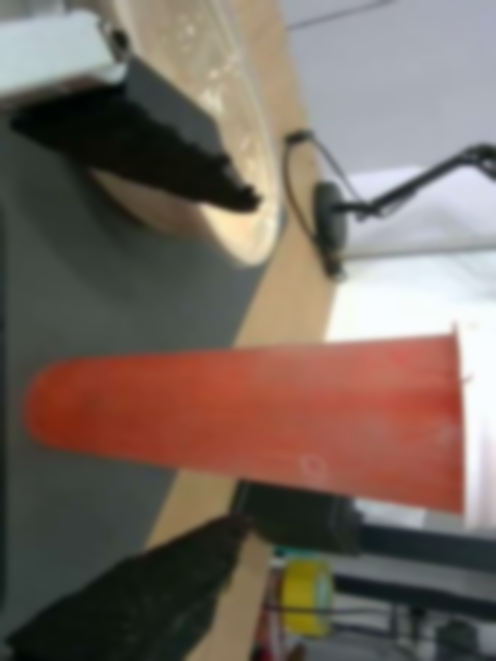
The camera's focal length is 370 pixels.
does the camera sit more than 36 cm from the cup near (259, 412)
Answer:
no
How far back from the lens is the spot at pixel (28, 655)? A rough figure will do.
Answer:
7 cm
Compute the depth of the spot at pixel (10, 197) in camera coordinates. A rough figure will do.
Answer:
22 cm
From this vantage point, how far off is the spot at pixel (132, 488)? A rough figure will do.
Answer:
28 cm
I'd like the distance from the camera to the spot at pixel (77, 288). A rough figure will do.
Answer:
25 cm
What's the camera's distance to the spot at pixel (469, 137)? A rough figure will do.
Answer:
105 cm
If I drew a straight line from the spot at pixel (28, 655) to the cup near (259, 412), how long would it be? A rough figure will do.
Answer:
10 cm
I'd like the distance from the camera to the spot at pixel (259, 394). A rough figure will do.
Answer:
16 cm
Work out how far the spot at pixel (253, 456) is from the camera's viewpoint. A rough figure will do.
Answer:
16 cm
